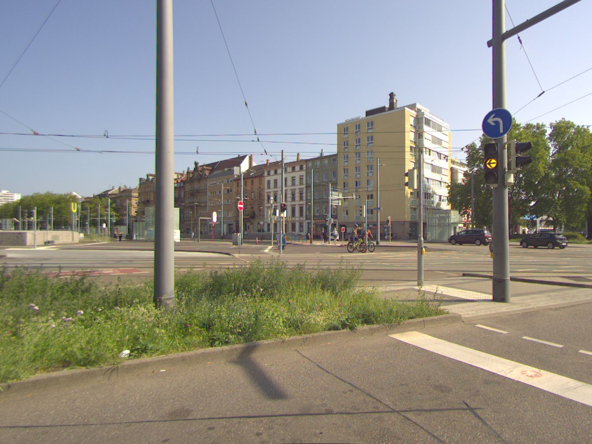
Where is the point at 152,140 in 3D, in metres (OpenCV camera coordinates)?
(-2.13, -1.16, 5.60)

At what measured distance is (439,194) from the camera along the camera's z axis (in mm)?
71422

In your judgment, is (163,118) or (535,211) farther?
(535,211)

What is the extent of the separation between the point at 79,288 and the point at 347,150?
6983 cm

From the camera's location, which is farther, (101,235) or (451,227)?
(101,235)

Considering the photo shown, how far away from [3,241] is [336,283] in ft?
133

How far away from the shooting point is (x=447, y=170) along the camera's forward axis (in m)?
77.5

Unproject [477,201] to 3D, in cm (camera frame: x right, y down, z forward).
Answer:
(2996, -330, 5799)

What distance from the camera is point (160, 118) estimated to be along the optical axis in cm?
561

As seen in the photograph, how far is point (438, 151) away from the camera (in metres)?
71.6

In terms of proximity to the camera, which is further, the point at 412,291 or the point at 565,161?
the point at 565,161

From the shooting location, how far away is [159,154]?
5.68 metres

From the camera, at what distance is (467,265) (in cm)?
1375

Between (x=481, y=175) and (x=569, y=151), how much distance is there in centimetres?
6289

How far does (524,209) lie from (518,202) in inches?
281

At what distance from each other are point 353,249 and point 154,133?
19.7 metres

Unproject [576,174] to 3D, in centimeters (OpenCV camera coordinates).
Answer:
(4374, -708, 5385)

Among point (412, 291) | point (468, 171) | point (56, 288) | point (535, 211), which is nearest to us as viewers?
point (56, 288)

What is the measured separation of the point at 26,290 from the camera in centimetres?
568

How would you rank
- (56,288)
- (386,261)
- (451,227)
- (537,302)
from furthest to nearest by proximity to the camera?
(451,227) > (386,261) > (537,302) > (56,288)

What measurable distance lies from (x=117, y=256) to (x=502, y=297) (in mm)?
18067

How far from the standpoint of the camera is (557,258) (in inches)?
678

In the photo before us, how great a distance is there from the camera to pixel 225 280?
22.0 feet
